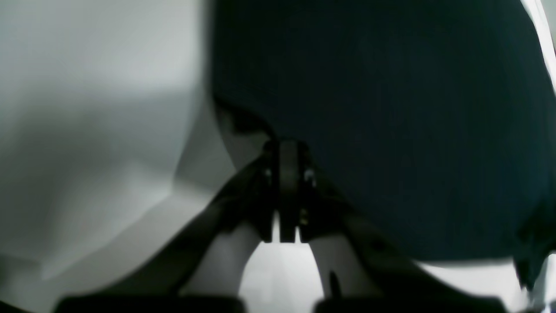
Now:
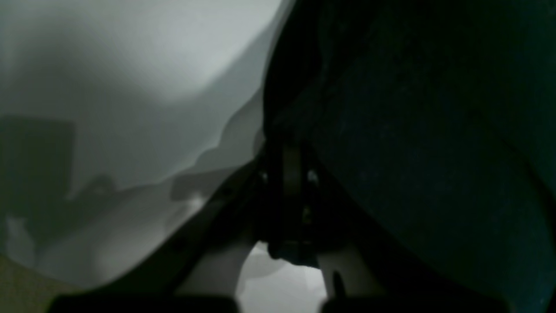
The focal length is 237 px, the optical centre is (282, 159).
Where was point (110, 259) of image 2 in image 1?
[25, 290]
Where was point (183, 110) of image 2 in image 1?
[60, 164]
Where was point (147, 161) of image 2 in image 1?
[40, 208]
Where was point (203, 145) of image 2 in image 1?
[83, 185]
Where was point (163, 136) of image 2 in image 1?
[49, 187]
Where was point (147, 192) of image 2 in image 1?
[45, 231]
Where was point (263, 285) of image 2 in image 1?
hidden
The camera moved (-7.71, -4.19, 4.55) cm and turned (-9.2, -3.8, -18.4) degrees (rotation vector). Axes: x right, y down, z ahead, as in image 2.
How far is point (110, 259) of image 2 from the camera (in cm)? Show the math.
Same point in image 1: (25, 290)
Lens distortion: too large to triangulate
Depth by eye ≈ 10.8 cm
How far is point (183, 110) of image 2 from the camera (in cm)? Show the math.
Same point in image 1: (60, 164)
Lens distortion: small
Corrected for the turn = (60, 164) rotated by (9.2, 3.8, 18.4) degrees = (96, 61)
Shift in x = 96 - 183 = -87 px
Pixels from centre = 96 - 282 = -186 px
Depth = (focal length × move right - pixels from centre × move ahead) / shift = (237 × (-7.71) - (-186) × 4.55) / (-87) = (-1827.27 - (-846.3)) / (-87) = -980.97 / (-87) = 11.3 cm
